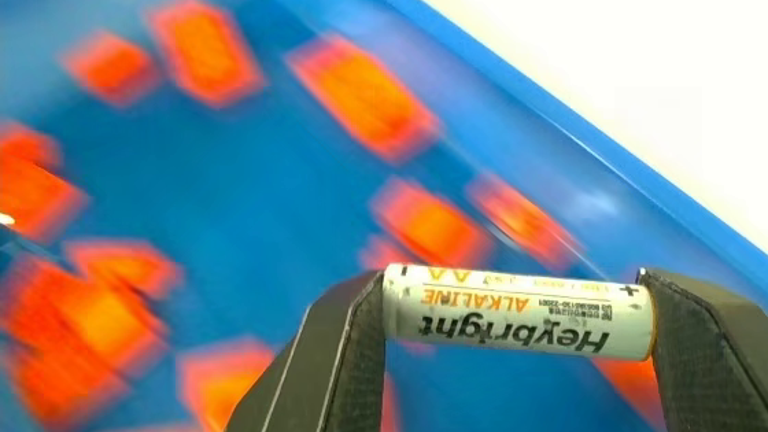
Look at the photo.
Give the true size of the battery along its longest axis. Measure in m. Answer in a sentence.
I'd guess 0.047 meters.
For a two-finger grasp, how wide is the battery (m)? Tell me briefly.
roughly 0.013 meters
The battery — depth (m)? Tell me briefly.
About 0.094 meters from the camera.
